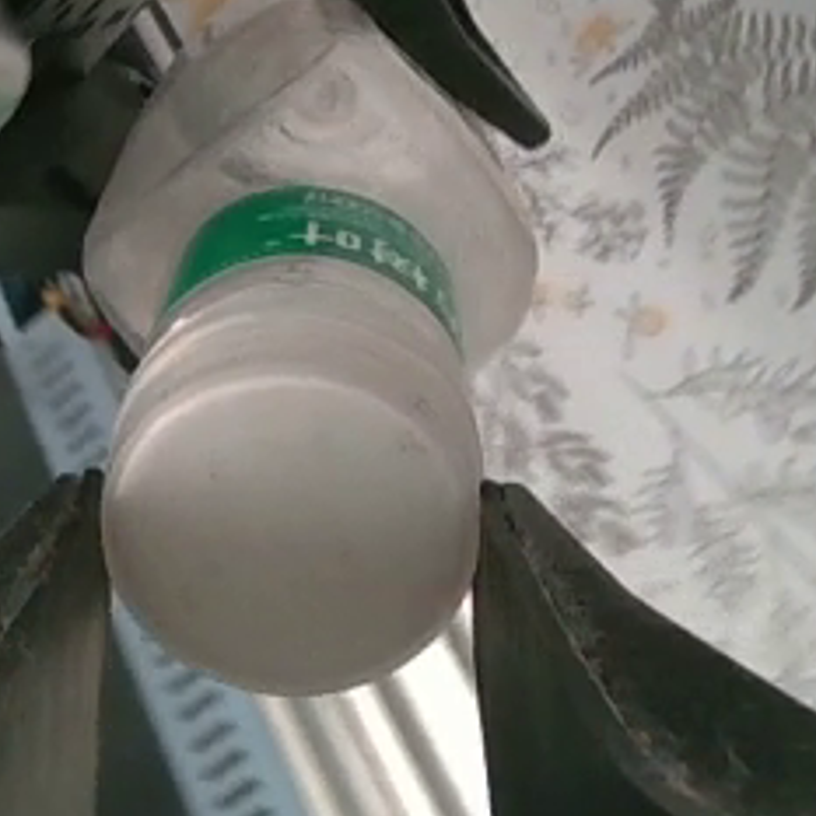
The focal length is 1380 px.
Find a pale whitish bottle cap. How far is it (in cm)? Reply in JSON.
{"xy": [295, 436], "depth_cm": 13.5}
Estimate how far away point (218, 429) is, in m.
0.14
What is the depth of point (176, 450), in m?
0.14
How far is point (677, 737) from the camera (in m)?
0.08
